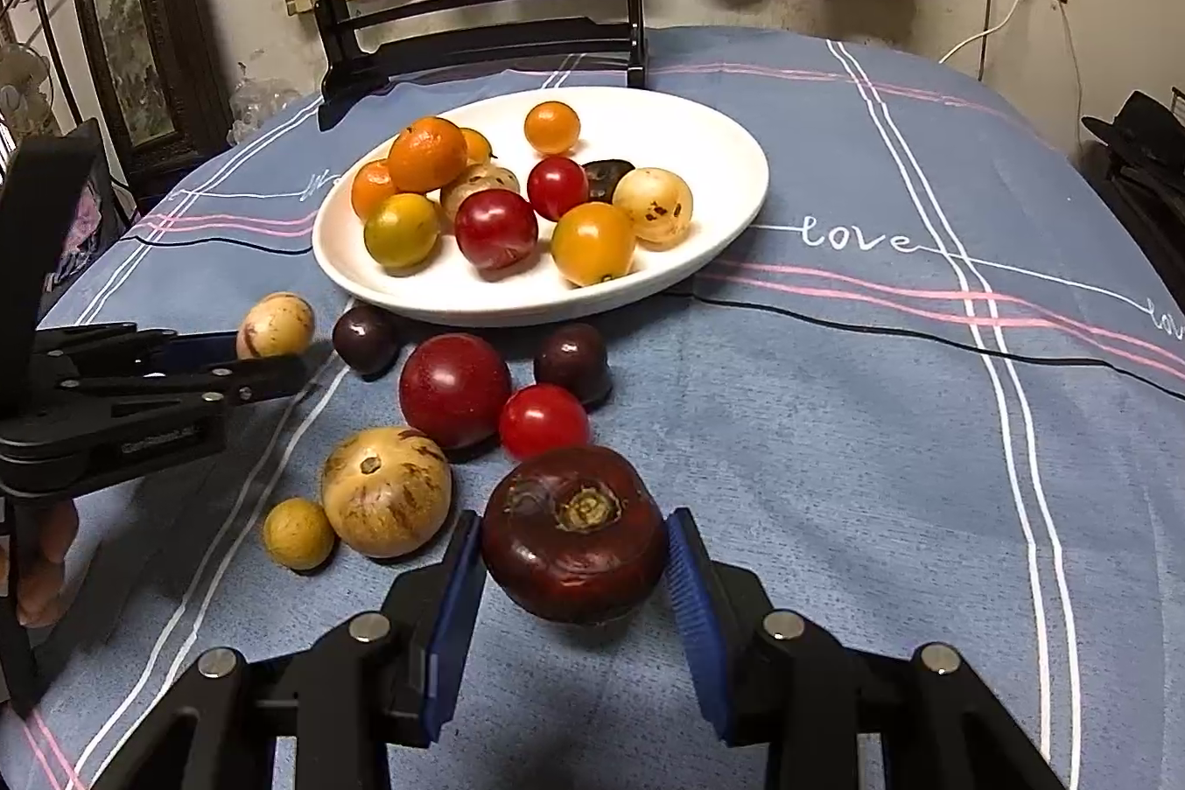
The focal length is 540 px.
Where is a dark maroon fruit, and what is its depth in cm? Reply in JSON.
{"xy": [574, 534], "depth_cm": 10.9}
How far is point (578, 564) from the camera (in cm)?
10.5
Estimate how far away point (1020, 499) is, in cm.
15.1
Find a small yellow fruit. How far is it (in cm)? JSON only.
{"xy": [297, 534], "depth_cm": 15.6}
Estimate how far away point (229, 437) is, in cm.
21.4
